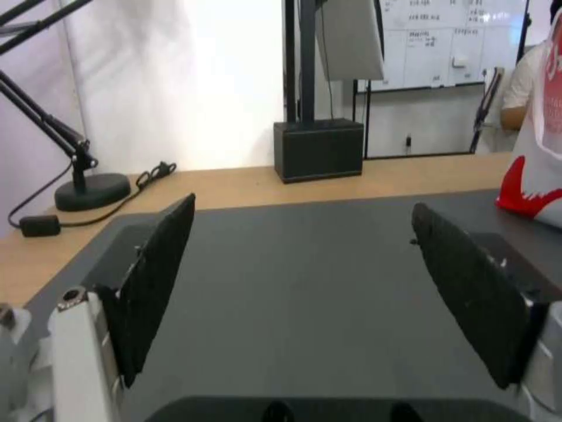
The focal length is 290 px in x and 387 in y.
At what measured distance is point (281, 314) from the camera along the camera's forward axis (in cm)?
31.7

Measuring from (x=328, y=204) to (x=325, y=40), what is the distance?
59.61 inches

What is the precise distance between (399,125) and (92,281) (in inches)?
126.84

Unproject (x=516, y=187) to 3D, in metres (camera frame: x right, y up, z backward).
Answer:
(0.391, 0.028, -0.467)

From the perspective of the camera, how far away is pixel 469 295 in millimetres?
94

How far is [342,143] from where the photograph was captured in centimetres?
67.2

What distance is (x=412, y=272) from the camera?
371mm

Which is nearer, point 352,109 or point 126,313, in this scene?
point 126,313

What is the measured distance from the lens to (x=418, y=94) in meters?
2.88

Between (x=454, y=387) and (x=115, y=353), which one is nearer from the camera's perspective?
(x=115, y=353)

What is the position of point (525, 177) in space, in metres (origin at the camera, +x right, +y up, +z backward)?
(0.392, 0.040, -0.449)

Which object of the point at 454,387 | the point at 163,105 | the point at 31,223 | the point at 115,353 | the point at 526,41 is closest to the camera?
the point at 115,353

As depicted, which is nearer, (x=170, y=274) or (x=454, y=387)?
(x=170, y=274)

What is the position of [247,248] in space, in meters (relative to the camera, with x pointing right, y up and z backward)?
(-0.051, -0.043, -0.436)

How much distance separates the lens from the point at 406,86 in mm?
2709

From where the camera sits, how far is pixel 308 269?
0.39 m

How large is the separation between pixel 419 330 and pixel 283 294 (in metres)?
0.15

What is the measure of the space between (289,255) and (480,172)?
1.873 ft

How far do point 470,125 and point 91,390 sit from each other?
3.64m

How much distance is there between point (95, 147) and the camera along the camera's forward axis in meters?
0.77

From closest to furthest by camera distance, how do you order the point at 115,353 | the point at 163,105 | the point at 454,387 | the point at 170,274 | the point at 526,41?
1. the point at 115,353
2. the point at 170,274
3. the point at 454,387
4. the point at 163,105
5. the point at 526,41

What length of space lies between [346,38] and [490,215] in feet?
4.78

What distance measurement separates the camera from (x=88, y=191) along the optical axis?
60.0cm
